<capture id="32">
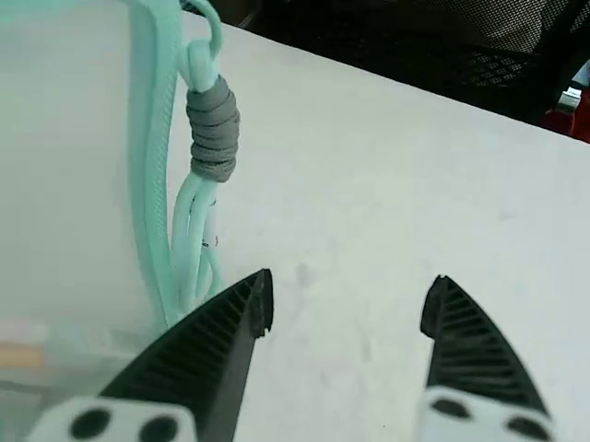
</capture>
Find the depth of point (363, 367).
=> About 248 mm
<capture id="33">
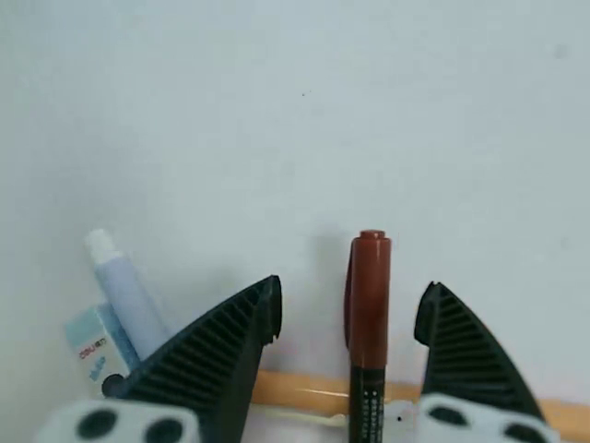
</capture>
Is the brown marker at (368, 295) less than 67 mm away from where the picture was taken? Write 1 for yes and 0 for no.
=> 0
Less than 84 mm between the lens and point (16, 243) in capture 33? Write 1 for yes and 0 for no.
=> 0
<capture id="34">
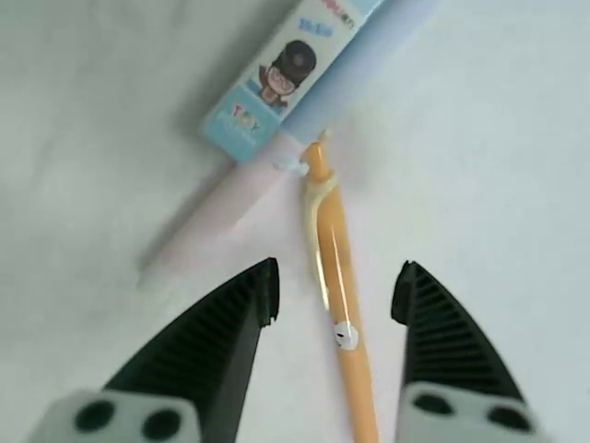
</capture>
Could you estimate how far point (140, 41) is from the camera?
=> About 129 mm
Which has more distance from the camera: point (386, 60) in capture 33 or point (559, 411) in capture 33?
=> Point (386, 60) in capture 33
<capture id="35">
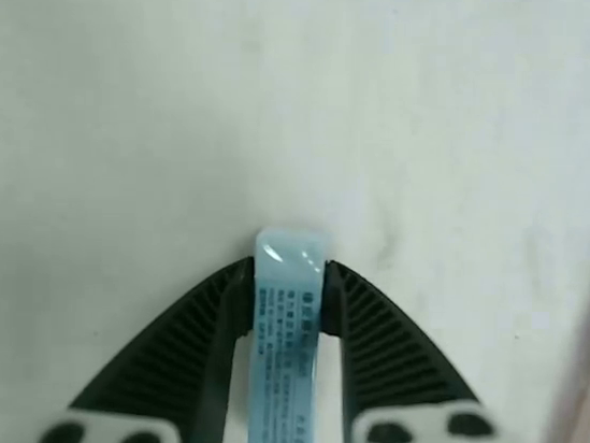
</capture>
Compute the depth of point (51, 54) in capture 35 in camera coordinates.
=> About 139 mm
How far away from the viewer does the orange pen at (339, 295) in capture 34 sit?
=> About 155 mm
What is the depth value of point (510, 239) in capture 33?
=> About 154 mm
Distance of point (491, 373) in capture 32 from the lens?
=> About 85 mm
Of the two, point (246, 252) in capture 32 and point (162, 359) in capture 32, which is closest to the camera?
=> Point (162, 359) in capture 32
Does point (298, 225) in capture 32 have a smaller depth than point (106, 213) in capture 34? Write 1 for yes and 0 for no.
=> 0
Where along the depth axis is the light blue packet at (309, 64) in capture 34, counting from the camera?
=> About 112 mm
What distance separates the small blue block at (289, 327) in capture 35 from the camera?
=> About 133 mm
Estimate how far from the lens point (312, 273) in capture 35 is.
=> About 130 mm
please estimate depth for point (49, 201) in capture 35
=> About 148 mm
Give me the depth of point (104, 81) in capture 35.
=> About 139 mm
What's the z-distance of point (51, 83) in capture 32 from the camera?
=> About 359 mm
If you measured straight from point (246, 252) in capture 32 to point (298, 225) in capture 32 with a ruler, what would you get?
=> About 43 mm
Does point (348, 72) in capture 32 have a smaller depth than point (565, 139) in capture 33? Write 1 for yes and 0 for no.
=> 0
